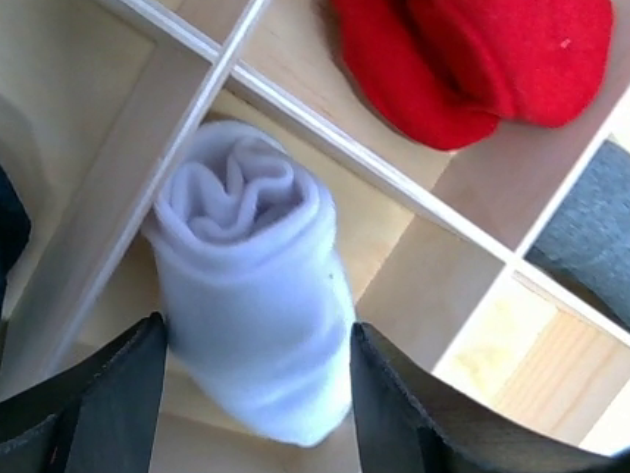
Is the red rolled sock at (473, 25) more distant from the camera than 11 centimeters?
Yes
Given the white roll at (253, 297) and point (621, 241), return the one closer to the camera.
Looks like the white roll at (253, 297).
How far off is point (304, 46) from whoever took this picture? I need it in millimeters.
Point (304, 46) sits about 167 millimeters away.
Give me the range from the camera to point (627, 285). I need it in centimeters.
21.3 centimeters, roughly.
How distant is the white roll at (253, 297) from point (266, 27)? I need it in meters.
Somewhere around 0.076 meters.
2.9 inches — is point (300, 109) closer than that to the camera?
No
